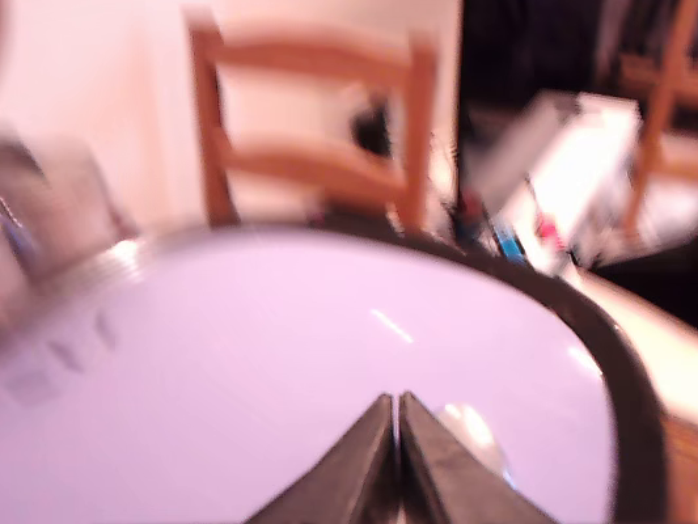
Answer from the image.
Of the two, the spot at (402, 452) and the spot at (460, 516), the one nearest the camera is the spot at (460, 516).
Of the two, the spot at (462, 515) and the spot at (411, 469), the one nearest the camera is the spot at (462, 515).
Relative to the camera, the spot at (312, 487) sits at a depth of 0.089 m.
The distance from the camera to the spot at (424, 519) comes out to 0.094 m.
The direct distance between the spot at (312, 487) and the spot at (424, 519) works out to 0.019 m.
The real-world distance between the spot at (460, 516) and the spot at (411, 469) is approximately 0.026 m.
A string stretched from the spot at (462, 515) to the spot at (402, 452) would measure 0.034 m.
